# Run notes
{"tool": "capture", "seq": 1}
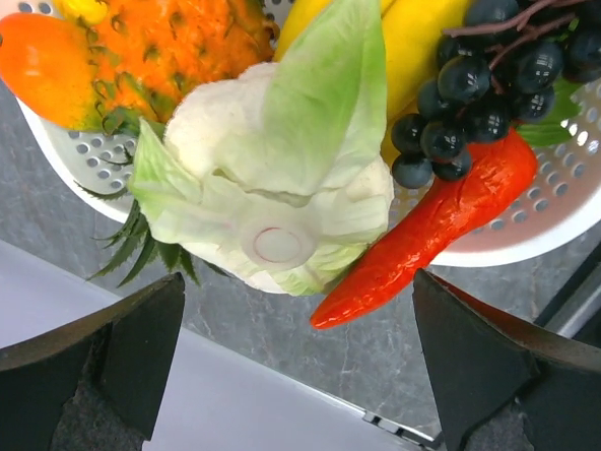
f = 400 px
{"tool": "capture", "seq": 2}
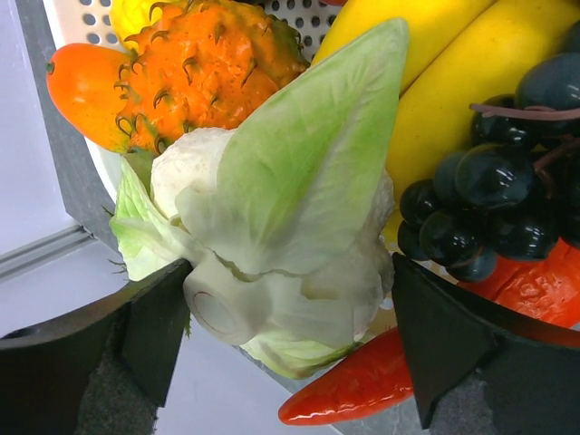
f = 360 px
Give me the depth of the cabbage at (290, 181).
About 10.3 cm.
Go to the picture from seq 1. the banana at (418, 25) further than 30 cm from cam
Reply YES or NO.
NO.
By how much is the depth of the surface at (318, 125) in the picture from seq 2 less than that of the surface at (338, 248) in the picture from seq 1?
9.1 cm.
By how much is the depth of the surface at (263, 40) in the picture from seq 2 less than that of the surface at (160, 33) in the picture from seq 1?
2.5 cm.
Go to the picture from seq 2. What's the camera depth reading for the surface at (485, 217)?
About 10.3 cm.
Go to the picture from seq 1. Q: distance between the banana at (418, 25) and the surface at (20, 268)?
About 61.0 cm.
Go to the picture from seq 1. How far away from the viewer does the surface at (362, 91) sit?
About 14.8 cm.
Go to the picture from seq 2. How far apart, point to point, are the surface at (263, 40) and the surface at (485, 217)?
About 12.8 cm.
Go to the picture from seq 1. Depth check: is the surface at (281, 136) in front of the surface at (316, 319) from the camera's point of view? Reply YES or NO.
YES.
